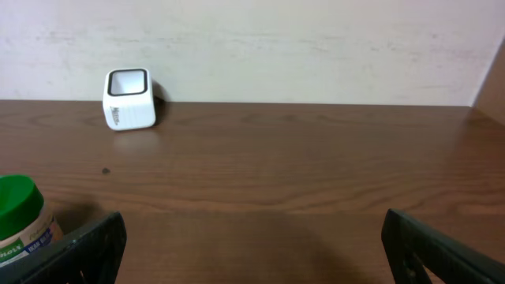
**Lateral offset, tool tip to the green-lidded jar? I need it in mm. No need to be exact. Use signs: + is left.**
183

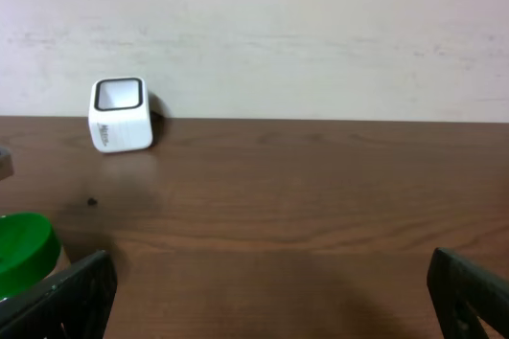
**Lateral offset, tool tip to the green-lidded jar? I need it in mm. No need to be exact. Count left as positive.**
171

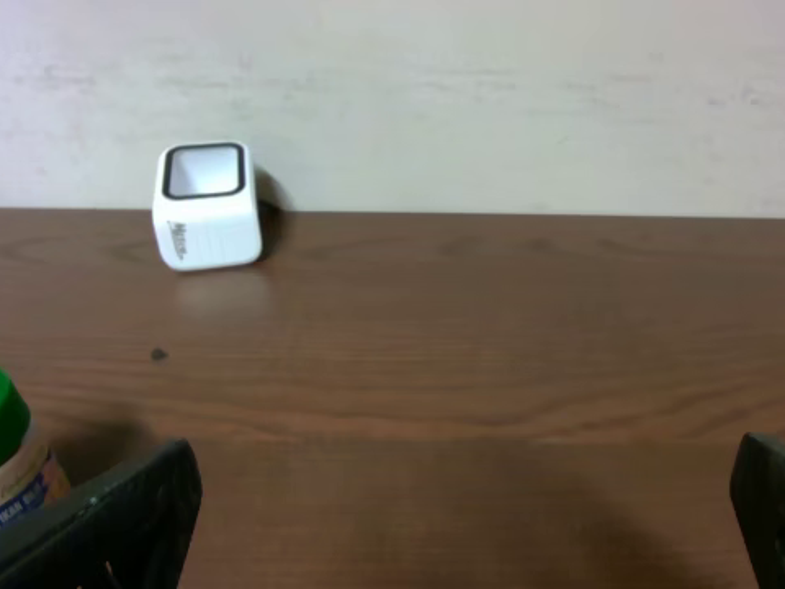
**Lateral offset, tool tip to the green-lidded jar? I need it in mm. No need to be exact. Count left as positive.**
183

